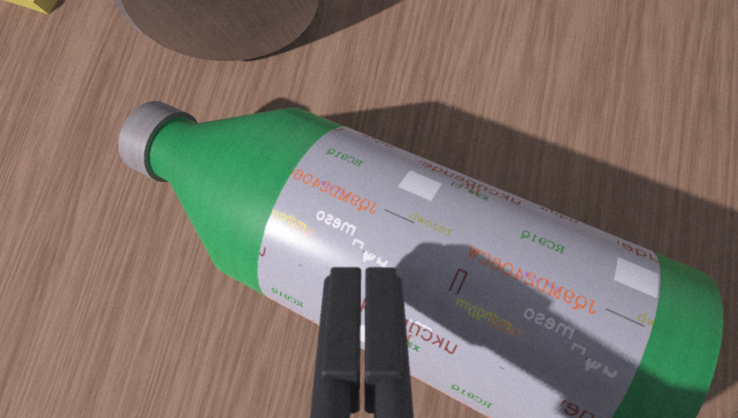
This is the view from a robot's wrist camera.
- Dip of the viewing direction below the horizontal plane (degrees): 73
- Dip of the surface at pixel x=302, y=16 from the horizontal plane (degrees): 90
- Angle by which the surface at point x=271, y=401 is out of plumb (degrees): 90
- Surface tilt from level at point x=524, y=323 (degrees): 7
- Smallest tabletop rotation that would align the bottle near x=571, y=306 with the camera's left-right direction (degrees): 27
